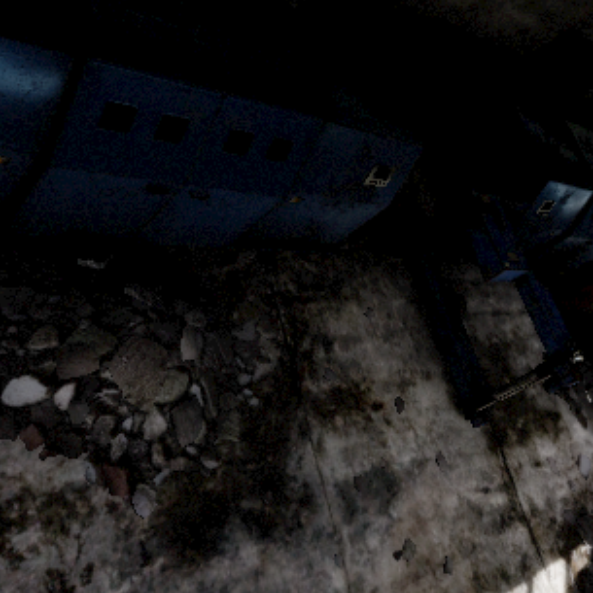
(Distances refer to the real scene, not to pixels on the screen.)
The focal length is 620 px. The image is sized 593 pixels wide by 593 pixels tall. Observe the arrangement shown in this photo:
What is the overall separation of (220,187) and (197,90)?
1.00 meters

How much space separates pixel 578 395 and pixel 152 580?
23.3ft

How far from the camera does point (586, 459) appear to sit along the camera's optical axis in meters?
9.02

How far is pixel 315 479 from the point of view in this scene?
20.4 ft

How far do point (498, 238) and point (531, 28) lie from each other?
29.8 ft

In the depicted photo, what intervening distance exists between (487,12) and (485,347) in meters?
7.90

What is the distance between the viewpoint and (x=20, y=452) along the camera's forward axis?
4.88m

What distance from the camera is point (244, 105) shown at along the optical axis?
16.3ft

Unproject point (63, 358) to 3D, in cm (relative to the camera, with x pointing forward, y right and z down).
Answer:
(501, -166, 40)

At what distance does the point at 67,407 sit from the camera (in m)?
5.05

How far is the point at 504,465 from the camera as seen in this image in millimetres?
7892

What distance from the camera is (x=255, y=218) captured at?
619cm

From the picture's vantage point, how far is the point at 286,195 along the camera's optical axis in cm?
590

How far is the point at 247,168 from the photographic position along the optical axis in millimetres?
5450

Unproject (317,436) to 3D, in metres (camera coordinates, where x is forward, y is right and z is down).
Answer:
(6.41, 0.26, 1.31)

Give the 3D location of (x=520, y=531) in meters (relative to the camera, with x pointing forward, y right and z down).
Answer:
(7.57, 2.68, 2.71)

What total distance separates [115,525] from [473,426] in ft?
14.0
